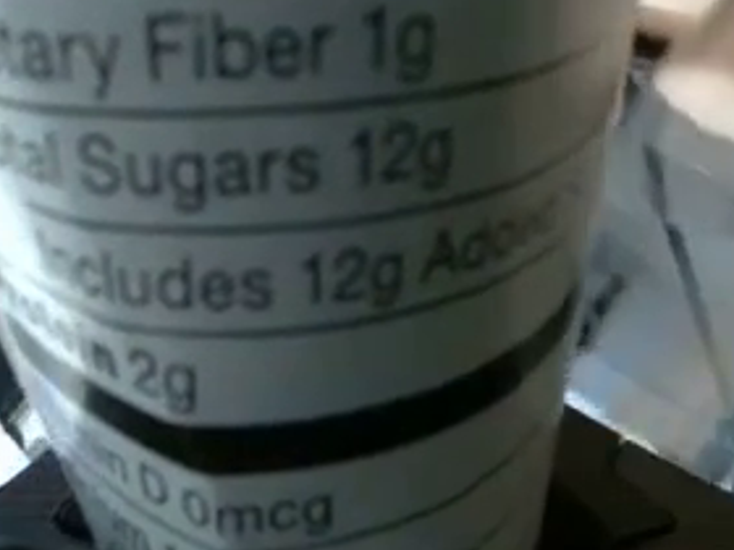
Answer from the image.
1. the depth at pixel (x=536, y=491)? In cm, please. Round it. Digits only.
7
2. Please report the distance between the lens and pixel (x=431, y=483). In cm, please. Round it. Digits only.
5
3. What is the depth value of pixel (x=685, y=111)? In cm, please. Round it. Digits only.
45
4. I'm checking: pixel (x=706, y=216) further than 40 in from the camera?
No
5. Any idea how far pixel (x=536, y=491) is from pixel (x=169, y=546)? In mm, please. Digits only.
27
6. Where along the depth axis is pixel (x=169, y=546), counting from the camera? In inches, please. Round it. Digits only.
2
